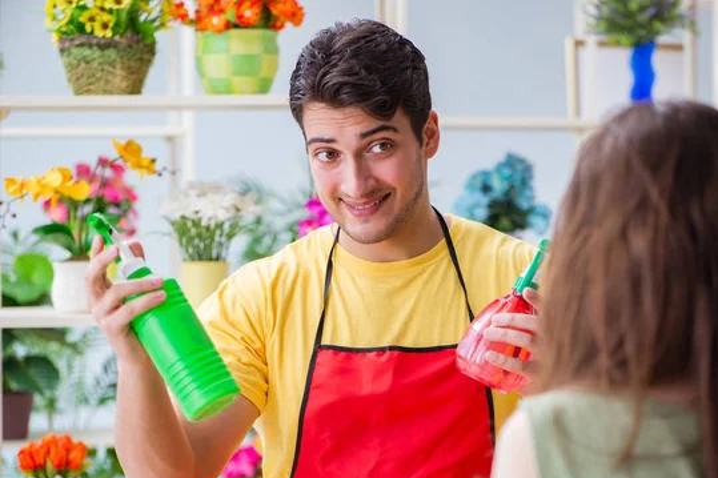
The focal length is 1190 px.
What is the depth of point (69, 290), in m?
2.73
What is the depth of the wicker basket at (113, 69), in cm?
258.6
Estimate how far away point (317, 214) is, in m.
2.80
